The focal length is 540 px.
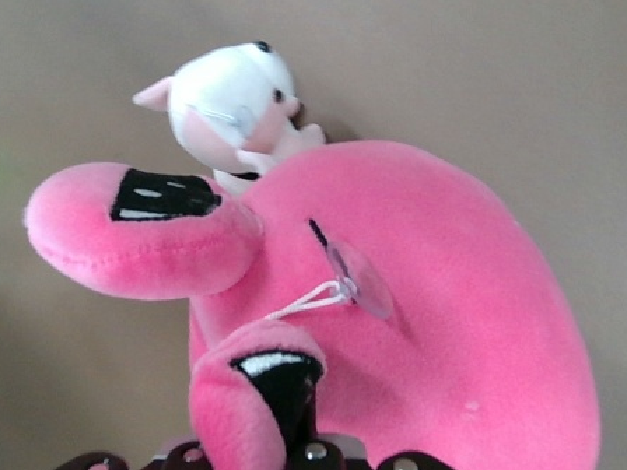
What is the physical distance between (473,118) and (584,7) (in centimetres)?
13.2

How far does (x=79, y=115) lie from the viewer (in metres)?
0.699

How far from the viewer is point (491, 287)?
18.5 cm

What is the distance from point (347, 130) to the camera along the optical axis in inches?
21.99

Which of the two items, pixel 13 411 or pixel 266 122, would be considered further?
pixel 13 411

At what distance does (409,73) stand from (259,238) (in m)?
0.403

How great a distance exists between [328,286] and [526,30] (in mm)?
420

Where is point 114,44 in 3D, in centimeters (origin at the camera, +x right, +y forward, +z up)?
(-25.4, 67.4, 24.3)

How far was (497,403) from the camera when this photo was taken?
171mm

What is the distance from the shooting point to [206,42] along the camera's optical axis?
62.1 cm

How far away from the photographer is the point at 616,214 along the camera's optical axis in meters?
0.467

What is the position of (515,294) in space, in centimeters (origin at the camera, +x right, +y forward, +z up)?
(6.8, 18.3, -2.0)

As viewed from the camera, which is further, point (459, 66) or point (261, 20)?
point (261, 20)

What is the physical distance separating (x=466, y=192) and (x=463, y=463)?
88mm

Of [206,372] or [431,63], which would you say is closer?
[206,372]

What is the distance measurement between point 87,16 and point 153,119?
180 millimetres

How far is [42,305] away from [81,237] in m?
0.672

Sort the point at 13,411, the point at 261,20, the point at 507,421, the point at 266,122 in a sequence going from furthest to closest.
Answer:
the point at 13,411
the point at 261,20
the point at 266,122
the point at 507,421

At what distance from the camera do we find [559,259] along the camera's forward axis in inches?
19.13

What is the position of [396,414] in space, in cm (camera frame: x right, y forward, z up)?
(2.6, 17.2, -5.6)

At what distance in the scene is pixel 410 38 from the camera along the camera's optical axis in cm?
52.9

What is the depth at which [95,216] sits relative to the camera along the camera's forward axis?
15.0 centimetres

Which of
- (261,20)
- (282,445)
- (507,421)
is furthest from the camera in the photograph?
(261,20)
